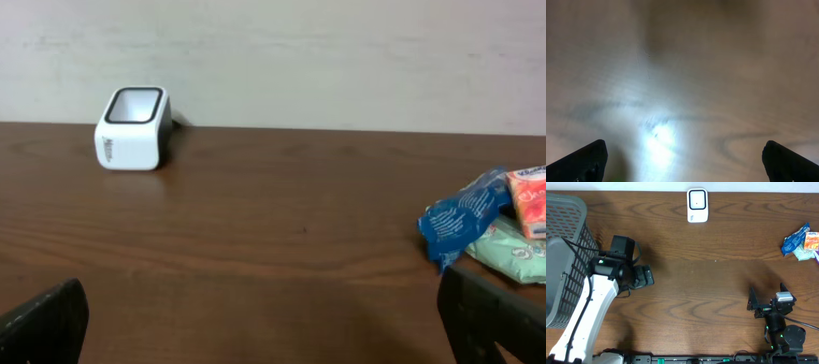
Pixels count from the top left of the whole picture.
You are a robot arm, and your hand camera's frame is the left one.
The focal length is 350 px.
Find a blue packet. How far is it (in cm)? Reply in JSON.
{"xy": [462, 227], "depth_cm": 31.4}
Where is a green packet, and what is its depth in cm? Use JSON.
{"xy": [531, 252], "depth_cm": 30.2}
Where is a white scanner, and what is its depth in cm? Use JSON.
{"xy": [132, 129], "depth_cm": 45.6}
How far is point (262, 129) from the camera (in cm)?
60.3
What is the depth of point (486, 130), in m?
0.585
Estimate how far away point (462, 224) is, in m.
0.314
